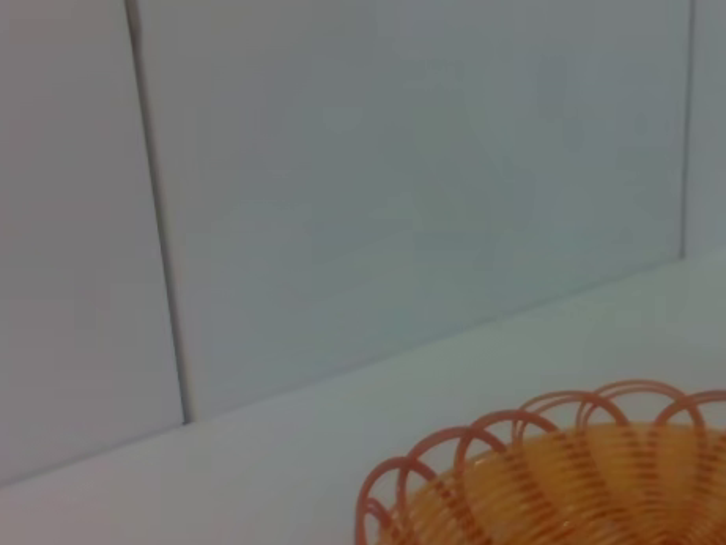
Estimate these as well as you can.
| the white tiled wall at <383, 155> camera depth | 19.7 inches |
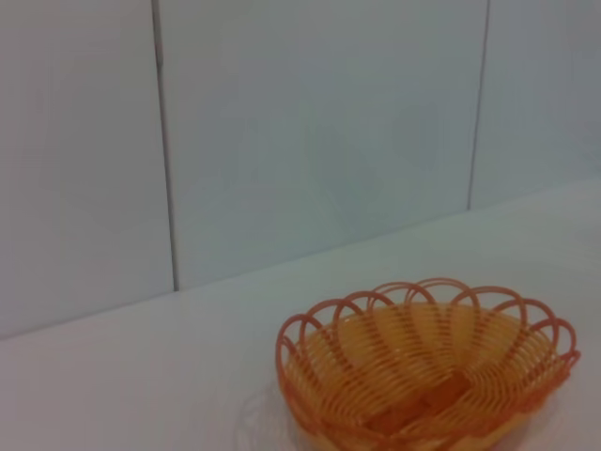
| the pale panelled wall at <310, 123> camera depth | 20.1 inches |
